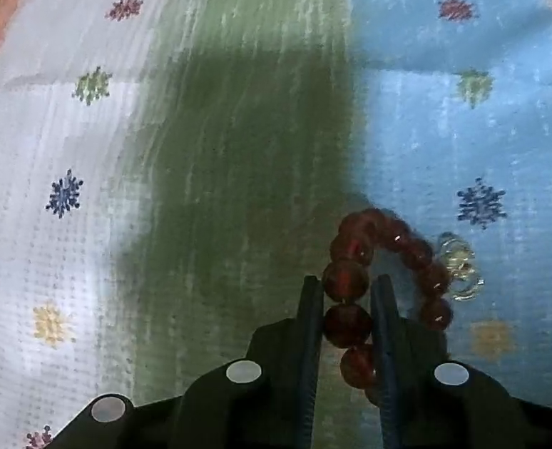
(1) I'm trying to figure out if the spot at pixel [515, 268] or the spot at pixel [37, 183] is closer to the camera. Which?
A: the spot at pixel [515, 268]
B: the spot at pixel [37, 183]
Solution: A
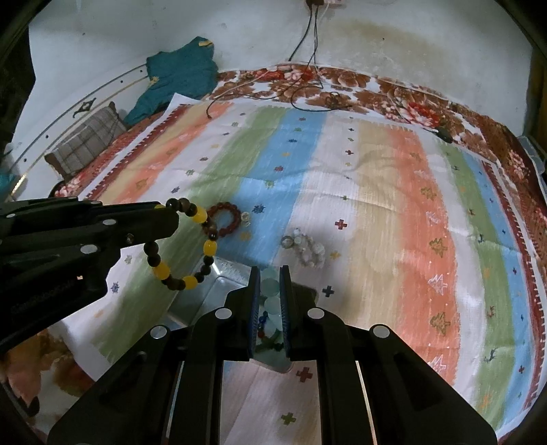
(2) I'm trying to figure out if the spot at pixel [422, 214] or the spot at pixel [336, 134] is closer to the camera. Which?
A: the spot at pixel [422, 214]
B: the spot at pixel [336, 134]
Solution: A
